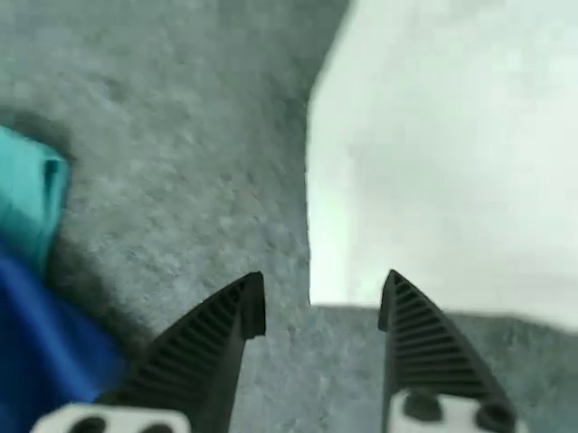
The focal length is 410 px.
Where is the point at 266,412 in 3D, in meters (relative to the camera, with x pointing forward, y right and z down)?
(0.207, -0.011, 0.099)

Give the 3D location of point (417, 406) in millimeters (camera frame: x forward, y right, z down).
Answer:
(74, 23, 34)

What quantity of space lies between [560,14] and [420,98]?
61 mm

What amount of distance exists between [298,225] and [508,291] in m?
0.099

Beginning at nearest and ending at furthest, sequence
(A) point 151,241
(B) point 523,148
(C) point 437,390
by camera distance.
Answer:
1. (C) point 437,390
2. (B) point 523,148
3. (A) point 151,241

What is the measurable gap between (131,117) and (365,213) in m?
0.117

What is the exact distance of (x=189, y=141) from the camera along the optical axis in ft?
0.621

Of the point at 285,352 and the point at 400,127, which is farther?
the point at 285,352

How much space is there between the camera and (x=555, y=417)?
0.630ft

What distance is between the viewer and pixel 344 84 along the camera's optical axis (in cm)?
17.7

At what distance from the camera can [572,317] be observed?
0.602 ft

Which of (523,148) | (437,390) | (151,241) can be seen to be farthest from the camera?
(151,241)

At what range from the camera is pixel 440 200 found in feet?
0.594

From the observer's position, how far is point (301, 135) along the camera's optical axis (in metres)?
0.183

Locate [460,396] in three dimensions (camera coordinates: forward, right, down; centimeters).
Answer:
(7.9, 3.3, 3.5)

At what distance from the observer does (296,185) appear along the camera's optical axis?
18.7 centimetres

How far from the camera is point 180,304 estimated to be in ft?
0.666

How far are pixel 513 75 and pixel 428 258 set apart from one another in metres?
0.084

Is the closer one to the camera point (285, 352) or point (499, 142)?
point (499, 142)

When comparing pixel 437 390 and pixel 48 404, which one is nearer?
pixel 437 390

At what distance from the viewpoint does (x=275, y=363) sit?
202mm

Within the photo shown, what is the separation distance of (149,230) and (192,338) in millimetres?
111

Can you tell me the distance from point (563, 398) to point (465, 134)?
0.132 m
